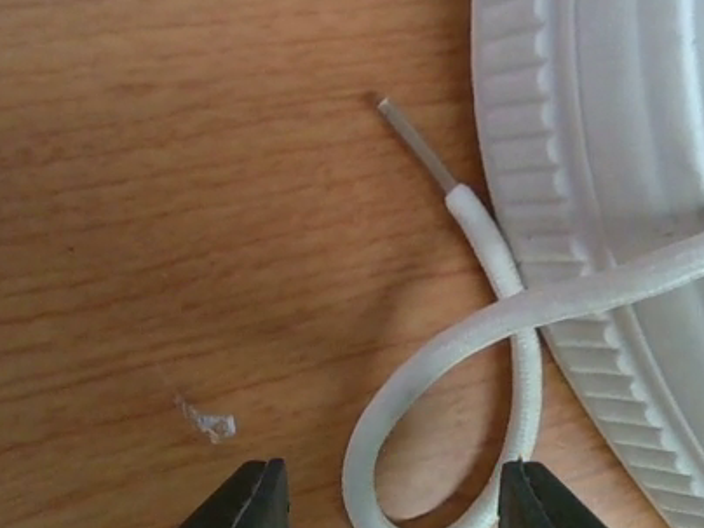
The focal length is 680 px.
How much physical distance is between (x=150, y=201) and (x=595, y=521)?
3.06 inches

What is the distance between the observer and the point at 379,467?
0.377 ft

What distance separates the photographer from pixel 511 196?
4.20 inches

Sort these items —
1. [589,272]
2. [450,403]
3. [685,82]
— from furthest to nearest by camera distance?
[450,403] → [589,272] → [685,82]

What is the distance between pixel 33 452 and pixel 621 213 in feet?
0.30

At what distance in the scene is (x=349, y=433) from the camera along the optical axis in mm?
114

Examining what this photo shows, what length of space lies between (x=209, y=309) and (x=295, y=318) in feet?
0.04

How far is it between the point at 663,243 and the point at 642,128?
1.5cm

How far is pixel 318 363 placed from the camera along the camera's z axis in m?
0.11

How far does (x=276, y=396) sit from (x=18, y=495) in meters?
0.04

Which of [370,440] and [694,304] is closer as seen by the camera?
[694,304]

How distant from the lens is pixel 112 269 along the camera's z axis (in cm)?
10.7

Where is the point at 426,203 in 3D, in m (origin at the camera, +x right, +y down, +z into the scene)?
(0.013, -0.011, 0.117)

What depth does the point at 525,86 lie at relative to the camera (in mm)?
97

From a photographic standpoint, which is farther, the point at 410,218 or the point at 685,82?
the point at 410,218

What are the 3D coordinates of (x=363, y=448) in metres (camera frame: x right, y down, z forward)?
(0.002, 0.029, 0.109)

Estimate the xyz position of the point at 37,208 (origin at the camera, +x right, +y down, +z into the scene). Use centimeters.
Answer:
(-4.7, -0.8, 10.5)

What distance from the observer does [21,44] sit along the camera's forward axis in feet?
0.34

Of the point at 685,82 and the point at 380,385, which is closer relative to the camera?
the point at 685,82

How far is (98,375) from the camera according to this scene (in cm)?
10.6

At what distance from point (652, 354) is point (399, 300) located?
4.1 centimetres

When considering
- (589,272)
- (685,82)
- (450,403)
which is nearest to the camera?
(685,82)

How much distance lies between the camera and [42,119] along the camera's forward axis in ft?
0.34
